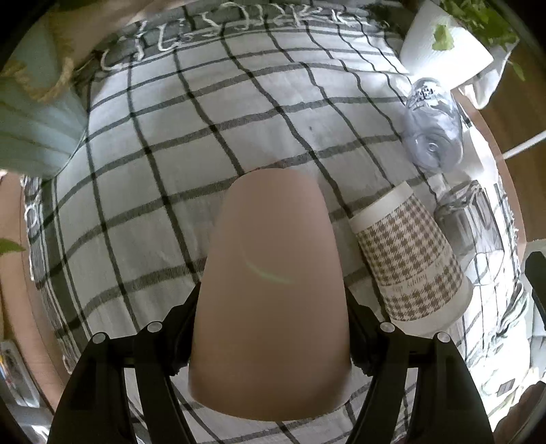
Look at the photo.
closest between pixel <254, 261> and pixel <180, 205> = pixel <254, 261>
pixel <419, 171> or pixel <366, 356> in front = pixel <366, 356>
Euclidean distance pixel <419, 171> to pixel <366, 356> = 18.5 cm
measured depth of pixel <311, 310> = 7.6 cm
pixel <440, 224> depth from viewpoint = 16.0 cm
